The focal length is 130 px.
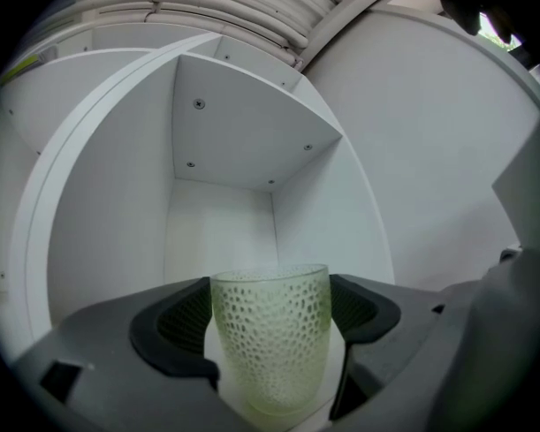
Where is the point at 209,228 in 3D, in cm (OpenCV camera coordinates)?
(-12.5, 2.6, 26.5)

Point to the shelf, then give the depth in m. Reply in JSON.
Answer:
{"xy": [229, 140], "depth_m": 0.187}

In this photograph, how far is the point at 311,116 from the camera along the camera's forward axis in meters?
0.157

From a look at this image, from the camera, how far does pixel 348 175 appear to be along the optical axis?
0.185 metres

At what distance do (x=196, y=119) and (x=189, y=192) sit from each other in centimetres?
15.9

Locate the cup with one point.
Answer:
(272, 339)

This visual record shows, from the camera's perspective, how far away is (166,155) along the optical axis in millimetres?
156

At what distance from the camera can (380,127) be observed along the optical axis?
0.370 m

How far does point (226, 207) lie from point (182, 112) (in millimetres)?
204

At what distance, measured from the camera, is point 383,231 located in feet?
0.489

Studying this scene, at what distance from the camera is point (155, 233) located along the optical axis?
15.7cm

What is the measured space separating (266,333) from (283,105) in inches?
9.07

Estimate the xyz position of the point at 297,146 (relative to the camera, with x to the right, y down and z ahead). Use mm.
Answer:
(47, -122, 214)

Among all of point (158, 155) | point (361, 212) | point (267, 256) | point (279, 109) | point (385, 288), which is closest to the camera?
point (385, 288)

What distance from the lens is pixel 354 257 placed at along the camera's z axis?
170 millimetres

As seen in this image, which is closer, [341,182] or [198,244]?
[341,182]

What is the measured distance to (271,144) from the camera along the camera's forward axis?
0.677ft

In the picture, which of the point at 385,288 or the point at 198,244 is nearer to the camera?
the point at 385,288

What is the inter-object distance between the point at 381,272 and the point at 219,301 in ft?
0.621
